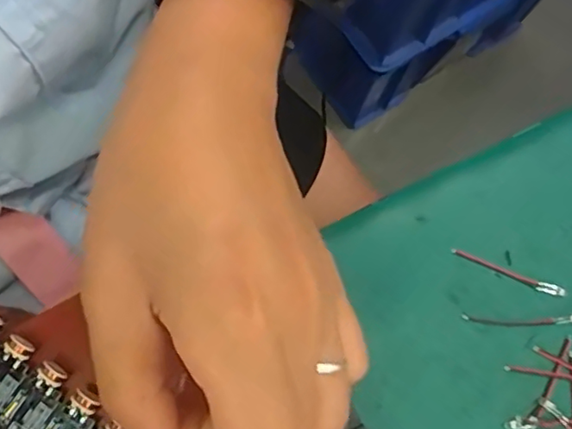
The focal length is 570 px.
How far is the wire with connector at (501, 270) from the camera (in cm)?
25.1
